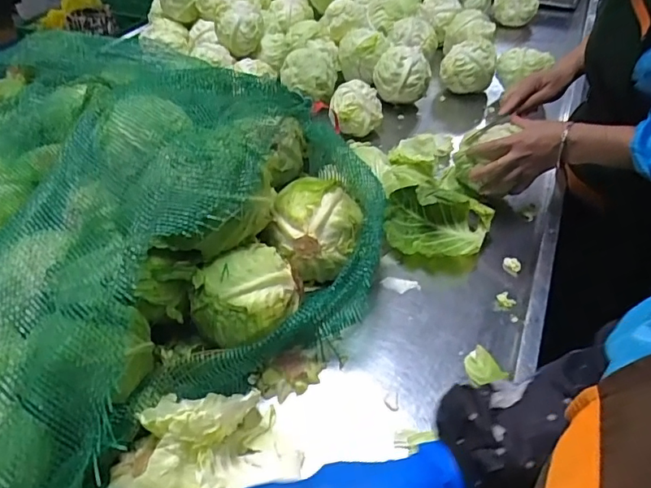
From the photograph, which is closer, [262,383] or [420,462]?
[420,462]

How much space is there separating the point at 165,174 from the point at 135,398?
0.792 feet

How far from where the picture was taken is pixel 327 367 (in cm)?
61.5

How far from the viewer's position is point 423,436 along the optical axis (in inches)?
20.87

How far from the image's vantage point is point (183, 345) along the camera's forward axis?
63.2 cm

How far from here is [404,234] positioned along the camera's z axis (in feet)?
2.54

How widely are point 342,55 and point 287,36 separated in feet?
0.62

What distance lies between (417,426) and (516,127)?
1.601 ft

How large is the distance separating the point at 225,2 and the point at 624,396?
1.23 metres

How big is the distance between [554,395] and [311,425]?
0.29m

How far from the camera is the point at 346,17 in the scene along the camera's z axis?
119.2cm

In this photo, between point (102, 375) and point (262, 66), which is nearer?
point (102, 375)

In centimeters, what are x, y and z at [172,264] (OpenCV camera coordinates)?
(-17.8, 2.4, 57.8)

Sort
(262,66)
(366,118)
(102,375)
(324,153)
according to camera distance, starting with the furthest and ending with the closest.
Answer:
(262,66)
(366,118)
(324,153)
(102,375)

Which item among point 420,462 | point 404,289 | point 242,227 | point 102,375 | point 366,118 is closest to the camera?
point 420,462

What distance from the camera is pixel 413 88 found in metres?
1.08

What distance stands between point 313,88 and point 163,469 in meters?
0.84

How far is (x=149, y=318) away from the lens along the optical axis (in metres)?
0.59

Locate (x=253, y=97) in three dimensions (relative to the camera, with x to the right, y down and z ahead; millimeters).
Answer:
(-110, -225, 762)

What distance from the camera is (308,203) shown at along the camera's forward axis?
2.059ft

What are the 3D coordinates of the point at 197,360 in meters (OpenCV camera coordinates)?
(-0.142, 0.128, 0.552)

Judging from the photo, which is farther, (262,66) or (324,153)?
(262,66)

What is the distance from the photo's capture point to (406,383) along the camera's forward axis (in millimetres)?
600
